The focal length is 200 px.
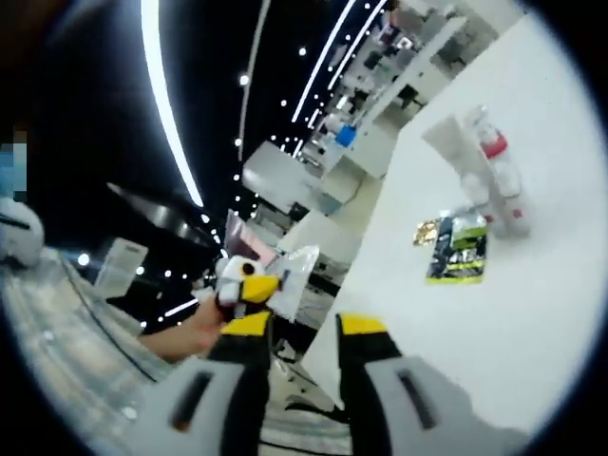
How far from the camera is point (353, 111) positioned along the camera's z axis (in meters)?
5.058

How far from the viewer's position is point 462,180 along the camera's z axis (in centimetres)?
18.9

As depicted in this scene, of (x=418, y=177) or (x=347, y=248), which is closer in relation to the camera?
(x=418, y=177)

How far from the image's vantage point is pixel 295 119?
509.9 cm

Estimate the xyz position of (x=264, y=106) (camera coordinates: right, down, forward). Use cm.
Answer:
(-90.3, -269.3, 383.9)

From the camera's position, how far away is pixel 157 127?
1670 mm

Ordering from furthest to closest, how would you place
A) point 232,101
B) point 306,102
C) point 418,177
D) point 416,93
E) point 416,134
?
point 306,102 > point 232,101 > point 416,93 > point 416,134 > point 418,177

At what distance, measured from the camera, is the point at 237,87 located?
8.597ft

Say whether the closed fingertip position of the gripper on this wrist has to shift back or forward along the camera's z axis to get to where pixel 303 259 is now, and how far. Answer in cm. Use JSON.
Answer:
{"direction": "forward", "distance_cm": 4.3}

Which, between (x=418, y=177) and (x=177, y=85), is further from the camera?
(x=177, y=85)

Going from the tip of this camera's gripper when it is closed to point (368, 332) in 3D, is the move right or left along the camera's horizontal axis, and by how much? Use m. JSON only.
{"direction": "right", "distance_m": 0.020}

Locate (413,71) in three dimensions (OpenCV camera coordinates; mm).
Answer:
(1250, -1775, 1495)

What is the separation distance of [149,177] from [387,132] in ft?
10.773

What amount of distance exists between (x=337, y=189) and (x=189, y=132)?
108.46 inches

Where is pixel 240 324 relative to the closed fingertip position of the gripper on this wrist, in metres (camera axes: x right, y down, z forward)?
(-0.045, -0.004, -0.036)

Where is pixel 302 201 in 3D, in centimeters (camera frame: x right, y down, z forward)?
(-4.9, -56.6, 457.5)

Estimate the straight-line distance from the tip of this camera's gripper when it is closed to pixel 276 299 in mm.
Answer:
66

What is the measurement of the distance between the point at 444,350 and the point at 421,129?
2.635 feet

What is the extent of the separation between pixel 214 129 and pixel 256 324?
373.2cm

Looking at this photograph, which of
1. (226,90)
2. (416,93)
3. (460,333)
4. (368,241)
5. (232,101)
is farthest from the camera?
(232,101)

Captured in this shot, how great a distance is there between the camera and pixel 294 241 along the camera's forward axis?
204.8cm

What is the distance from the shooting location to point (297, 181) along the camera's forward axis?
181.43 inches

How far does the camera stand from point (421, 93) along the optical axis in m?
1.460

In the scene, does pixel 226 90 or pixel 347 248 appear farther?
pixel 226 90

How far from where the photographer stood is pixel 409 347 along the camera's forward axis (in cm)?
24.0

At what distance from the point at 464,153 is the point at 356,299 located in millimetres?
414

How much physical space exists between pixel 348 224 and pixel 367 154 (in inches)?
44.51
